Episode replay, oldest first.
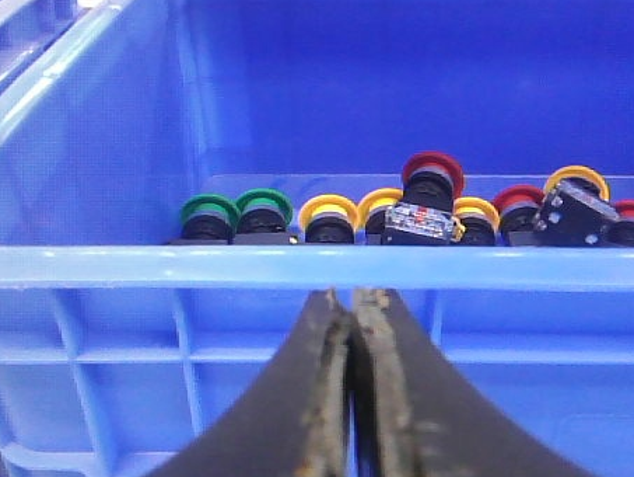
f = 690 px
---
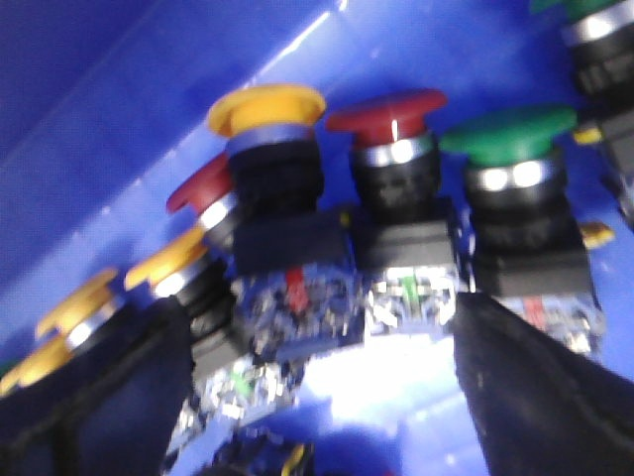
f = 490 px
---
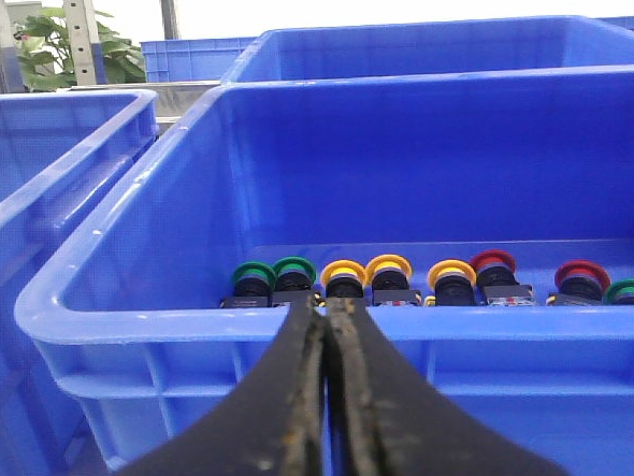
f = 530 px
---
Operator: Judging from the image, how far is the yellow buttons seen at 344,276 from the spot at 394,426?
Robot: 33.9 centimetres
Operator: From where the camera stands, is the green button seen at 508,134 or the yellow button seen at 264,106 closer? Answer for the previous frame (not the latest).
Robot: the green button
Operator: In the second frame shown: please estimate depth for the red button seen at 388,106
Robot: 14.4 centimetres
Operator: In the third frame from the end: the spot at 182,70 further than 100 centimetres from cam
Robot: no
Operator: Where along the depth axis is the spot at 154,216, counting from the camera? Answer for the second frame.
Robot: 20.7 centimetres
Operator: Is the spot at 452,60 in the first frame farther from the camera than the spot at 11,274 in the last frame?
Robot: yes
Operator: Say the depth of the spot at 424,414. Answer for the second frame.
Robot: 19.1 centimetres
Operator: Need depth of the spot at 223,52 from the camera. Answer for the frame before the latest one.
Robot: 18.3 centimetres
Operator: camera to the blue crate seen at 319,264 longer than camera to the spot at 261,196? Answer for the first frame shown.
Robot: no
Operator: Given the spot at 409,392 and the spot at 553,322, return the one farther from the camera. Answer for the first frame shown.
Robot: the spot at 553,322
